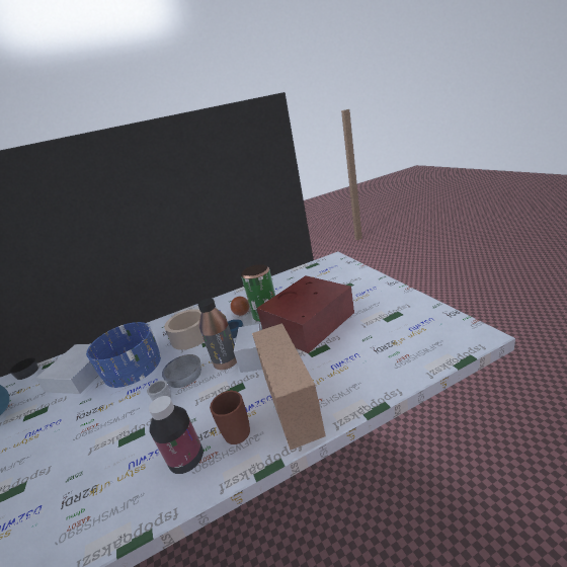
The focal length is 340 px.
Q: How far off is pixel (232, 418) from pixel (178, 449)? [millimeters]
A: around 81mm
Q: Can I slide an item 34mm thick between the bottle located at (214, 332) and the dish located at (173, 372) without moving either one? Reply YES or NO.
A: NO
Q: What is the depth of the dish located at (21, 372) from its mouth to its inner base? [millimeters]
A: around 21mm
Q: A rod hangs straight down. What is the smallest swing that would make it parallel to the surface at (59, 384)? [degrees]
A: around 1 deg
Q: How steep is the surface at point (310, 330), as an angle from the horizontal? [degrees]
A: around 90 deg
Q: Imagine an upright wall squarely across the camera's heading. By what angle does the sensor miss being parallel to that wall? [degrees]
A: around 26 deg
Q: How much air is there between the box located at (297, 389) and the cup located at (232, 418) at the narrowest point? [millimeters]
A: around 44mm
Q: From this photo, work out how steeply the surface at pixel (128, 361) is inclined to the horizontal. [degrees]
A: around 88 deg
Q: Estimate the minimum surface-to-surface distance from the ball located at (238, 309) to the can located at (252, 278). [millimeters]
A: around 10mm
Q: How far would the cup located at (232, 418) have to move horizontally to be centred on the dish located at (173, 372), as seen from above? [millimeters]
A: around 202mm
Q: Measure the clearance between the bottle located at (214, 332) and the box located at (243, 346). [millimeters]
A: around 9mm
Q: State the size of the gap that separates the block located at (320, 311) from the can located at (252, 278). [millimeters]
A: around 19mm
